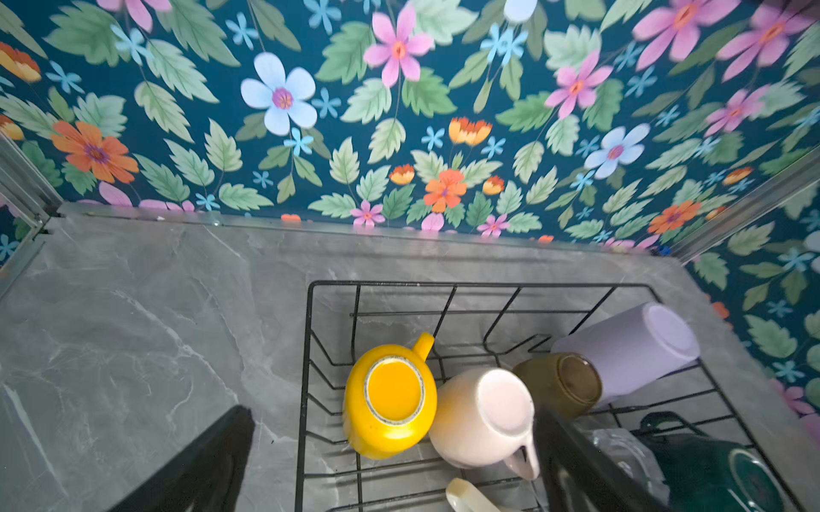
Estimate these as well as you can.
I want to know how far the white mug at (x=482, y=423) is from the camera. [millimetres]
236

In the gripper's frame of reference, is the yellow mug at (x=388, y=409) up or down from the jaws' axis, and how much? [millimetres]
116 down

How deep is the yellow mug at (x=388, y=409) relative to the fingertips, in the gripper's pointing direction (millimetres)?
93

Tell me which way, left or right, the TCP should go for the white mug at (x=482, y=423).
right

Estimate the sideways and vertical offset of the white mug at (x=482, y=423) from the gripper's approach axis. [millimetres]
76 to the right and 132 down

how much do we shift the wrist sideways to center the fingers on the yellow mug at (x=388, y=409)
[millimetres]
2 to the left

